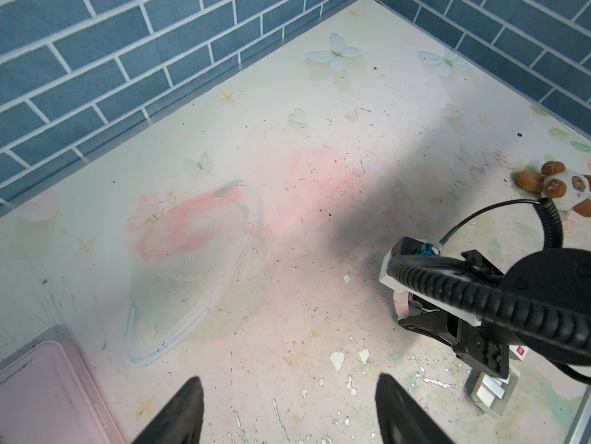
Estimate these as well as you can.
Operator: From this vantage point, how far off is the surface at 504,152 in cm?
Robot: 47.4 cm.
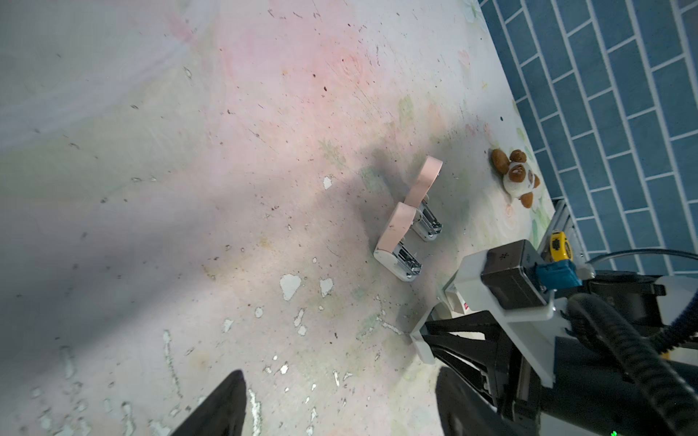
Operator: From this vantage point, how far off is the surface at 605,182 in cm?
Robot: 54.7 cm.
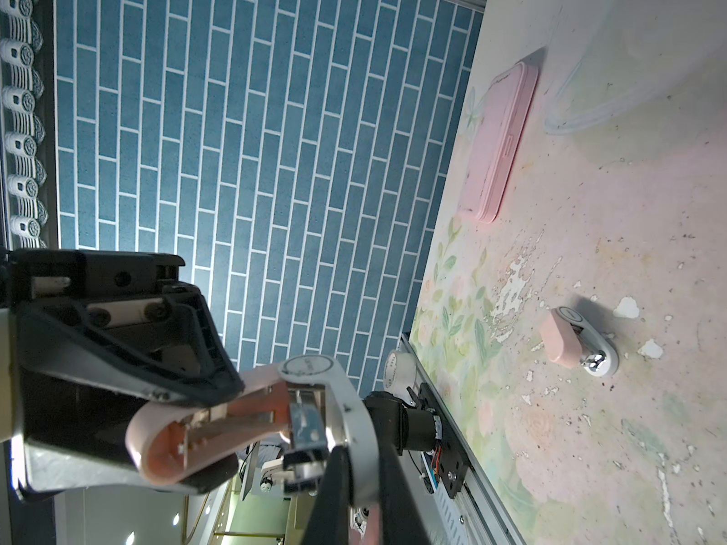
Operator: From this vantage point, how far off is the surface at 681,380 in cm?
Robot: 21.0 cm.
